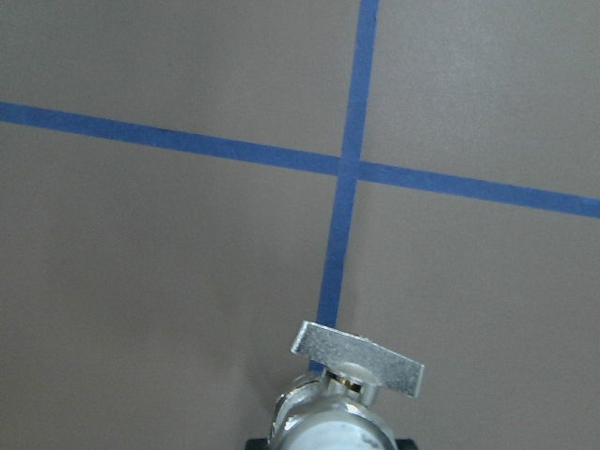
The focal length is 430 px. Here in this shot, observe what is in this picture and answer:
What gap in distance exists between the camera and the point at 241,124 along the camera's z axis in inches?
8.74

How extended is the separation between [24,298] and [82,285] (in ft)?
0.09

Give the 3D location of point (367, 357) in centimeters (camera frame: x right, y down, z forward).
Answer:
(2.5, 4.9, 16.2)

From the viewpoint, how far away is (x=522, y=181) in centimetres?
22.4

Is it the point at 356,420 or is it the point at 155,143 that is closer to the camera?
the point at 356,420

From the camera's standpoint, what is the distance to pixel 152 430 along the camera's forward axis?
0.672 ft

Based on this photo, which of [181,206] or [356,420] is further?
[181,206]

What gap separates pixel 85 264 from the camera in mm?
212

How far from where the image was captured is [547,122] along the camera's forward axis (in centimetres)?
22.8

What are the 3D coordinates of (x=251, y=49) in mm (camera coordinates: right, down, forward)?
(-25, -92, 226)

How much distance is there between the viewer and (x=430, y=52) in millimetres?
229

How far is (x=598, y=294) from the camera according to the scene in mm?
219

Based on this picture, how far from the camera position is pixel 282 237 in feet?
0.71

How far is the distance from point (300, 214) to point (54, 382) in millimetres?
142

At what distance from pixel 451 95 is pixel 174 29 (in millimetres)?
148

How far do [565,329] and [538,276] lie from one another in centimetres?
2.9

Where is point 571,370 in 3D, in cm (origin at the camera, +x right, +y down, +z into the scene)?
(13.5, 7.1, 21.5)

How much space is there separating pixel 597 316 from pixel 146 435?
0.750 feet

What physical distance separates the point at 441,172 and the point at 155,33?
0.16 meters

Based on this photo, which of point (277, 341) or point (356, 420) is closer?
point (356, 420)

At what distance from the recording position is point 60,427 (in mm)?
203
